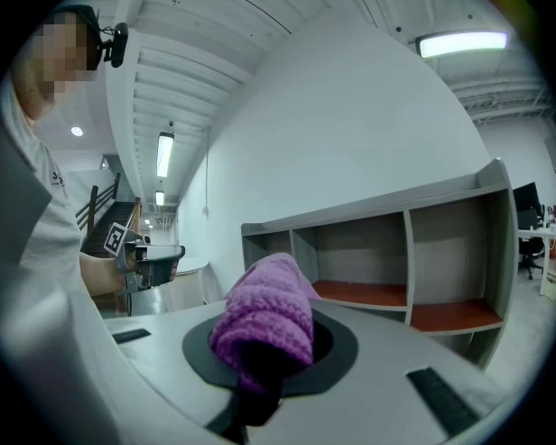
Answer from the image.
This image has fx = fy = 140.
Depth-wise, how much farther is point (x=223, y=277) than point (x=297, y=177)? Roughly is fine. 544 millimetres
dist point (x=297, y=177) to point (x=191, y=105)? Roughly is fine. 1719 millimetres
Guess how far point (x=361, y=240) is from the lens. Roughly is fine. 371 millimetres
Farther one, point (x=255, y=108) or point (x=160, y=150)? point (x=160, y=150)
Camera distance of point (x=257, y=255)? Roughly is fine. 663 millimetres
